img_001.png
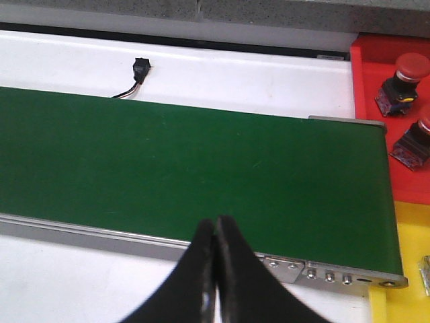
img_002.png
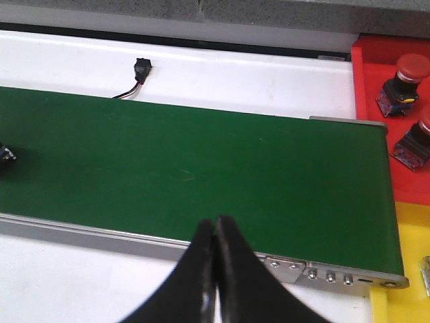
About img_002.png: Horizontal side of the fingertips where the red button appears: right
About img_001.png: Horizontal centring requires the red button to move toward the left.
